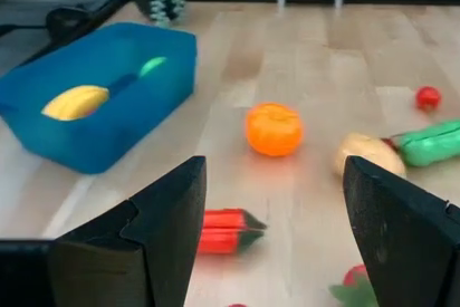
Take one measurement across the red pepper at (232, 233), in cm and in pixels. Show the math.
Physical size ≈ 2.8 cm
Opposite edges: (232, 209), (232, 253)
Size in the image = 253 − 209 = 44 px
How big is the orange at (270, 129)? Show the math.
Physical size ≈ 5.1 cm
Opposite edges: (246, 129), (303, 129)
Size in the image = 303 − 246 = 57 px
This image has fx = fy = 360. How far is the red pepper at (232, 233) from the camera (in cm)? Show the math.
Distance = focal length × physical size ÷ size in the image = 360 × 2.8 ÷ 44 = 22.9 cm
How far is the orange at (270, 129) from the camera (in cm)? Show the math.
Distance = focal length × physical size ÷ size in the image = 360 × 5.1 ÷ 57 = 32.2 cm
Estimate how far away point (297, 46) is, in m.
0.53
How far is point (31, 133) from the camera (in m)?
0.32
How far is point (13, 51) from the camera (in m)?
2.57
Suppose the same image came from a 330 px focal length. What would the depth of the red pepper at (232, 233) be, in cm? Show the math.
Distance = focal length × physical size ÷ size in the image = 330 × 2.8 ÷ 44 = 21.0 cm
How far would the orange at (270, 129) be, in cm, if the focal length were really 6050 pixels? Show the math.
Distance = focal length × physical size ÷ size in the image = 6050 × 5.1 ÷ 57 = 541.3 cm
